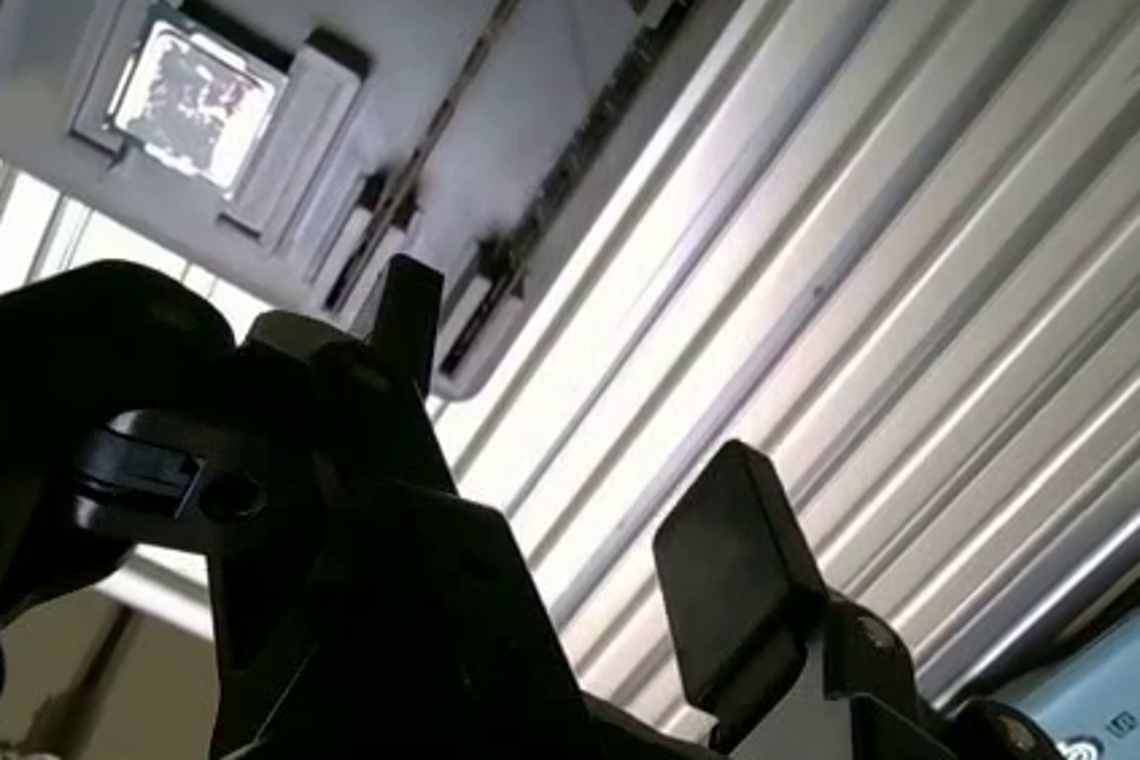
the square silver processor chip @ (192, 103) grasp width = 0.035 m
